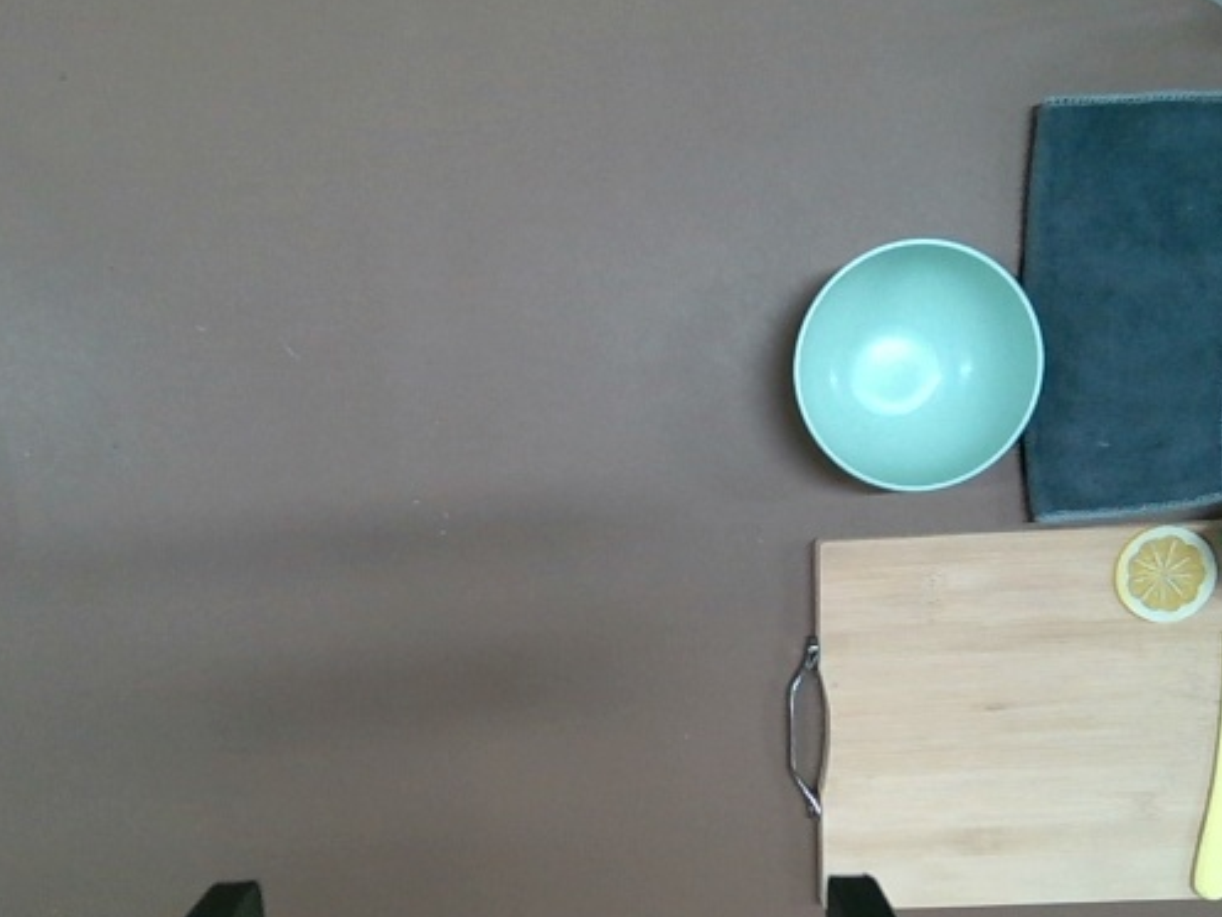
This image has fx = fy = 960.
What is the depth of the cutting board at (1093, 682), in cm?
60.9
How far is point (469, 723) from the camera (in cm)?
59.8
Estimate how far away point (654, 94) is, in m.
0.541
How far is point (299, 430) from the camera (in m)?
0.574
